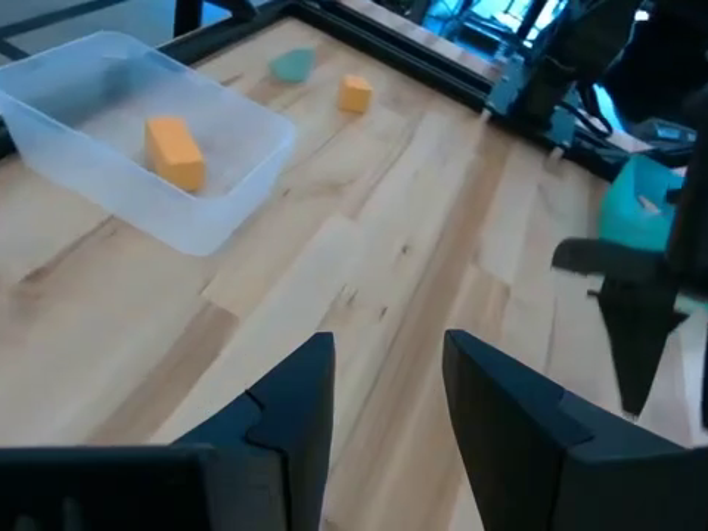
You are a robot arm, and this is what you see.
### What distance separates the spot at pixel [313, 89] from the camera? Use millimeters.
567 mm.

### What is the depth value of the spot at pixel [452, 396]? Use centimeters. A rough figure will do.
10 cm.

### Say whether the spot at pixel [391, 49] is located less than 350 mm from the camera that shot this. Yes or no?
No.

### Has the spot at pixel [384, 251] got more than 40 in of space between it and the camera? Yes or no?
No.

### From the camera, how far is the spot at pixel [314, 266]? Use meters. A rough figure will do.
0.39 m.

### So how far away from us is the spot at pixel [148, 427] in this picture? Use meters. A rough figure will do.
0.27 m.

